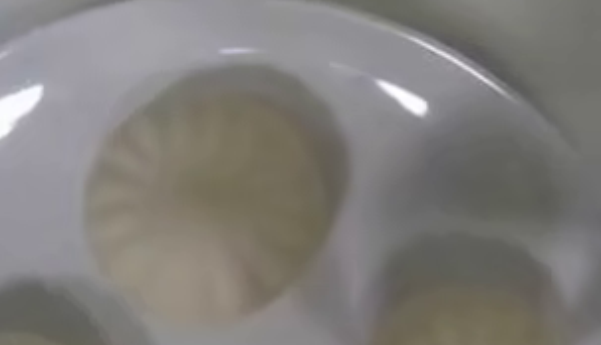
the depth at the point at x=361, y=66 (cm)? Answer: 24
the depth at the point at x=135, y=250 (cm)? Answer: 23
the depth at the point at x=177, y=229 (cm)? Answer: 22
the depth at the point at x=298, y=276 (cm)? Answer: 24
